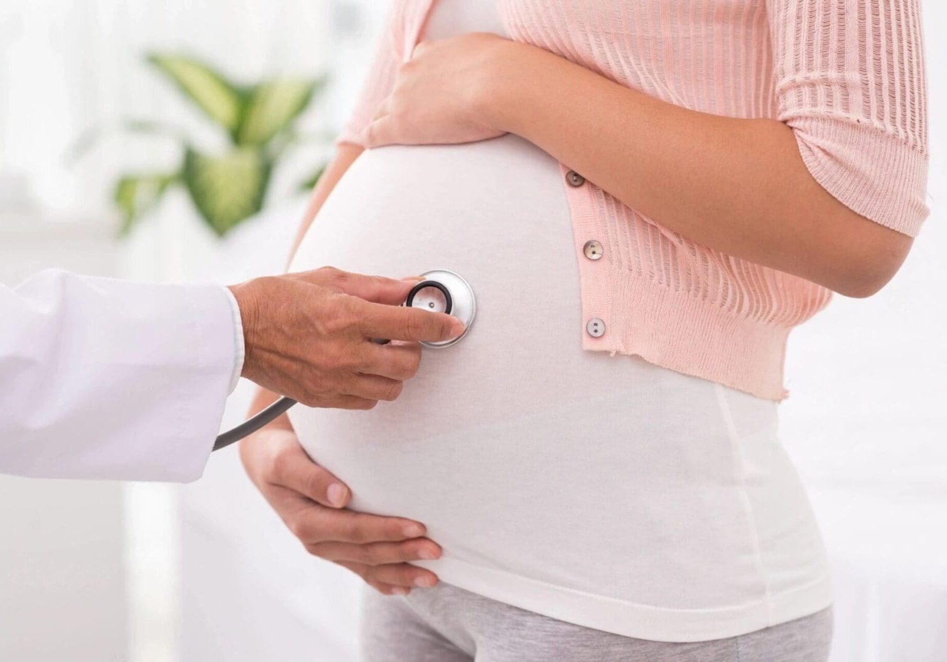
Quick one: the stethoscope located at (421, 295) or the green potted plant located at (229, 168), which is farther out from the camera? green potted plant
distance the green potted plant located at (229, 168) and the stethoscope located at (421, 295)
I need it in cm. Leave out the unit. 179.9
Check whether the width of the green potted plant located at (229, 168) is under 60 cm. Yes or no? yes
